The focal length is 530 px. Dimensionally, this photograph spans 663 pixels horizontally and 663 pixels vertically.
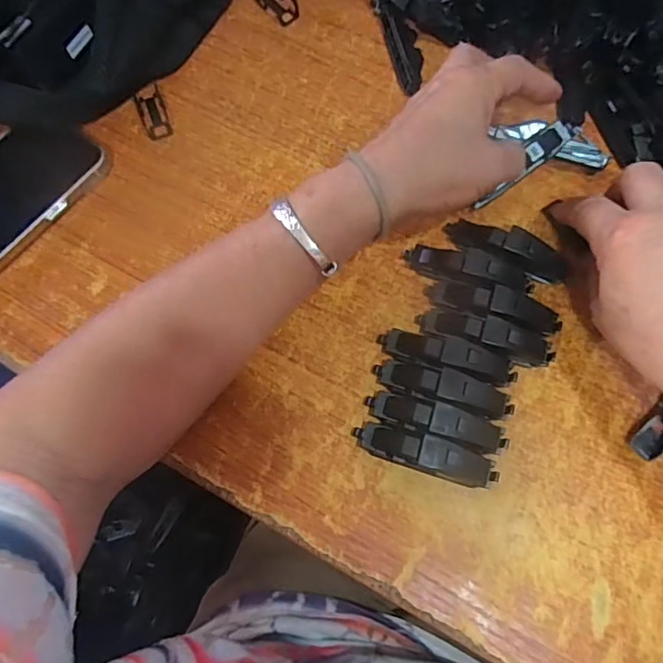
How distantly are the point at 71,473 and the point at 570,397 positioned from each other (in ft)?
0.909

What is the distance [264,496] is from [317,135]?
0.254 meters

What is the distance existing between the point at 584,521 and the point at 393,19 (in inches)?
14.52

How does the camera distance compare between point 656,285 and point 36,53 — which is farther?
point 36,53

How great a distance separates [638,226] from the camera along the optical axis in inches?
10.35

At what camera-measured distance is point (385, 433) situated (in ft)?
1.008

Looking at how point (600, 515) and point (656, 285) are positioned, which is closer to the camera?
point (656, 285)

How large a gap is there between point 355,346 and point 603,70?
0.263 m

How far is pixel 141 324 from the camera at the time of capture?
253mm

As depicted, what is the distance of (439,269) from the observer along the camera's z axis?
0.341m

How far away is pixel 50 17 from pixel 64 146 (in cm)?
8.7

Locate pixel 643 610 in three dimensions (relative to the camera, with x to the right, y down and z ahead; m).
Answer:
(0.167, 0.149, 0.281)

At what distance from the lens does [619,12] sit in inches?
14.00

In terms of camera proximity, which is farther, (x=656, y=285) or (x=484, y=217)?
(x=484, y=217)

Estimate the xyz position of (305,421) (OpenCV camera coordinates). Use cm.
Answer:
(-1.6, 5.4, 31.8)

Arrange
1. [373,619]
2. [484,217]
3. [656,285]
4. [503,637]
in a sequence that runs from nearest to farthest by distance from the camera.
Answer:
1. [656,285]
2. [503,637]
3. [484,217]
4. [373,619]

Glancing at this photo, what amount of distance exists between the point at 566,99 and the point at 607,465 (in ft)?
0.836

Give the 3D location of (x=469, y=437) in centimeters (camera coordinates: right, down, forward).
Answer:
(7.8, 6.0, 29.8)

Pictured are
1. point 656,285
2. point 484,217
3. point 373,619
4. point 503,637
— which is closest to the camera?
point 656,285

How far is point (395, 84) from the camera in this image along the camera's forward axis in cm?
39.6

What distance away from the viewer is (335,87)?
1.308ft

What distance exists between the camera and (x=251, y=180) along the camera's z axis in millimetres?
374

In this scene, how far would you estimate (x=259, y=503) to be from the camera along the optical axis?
0.303 meters
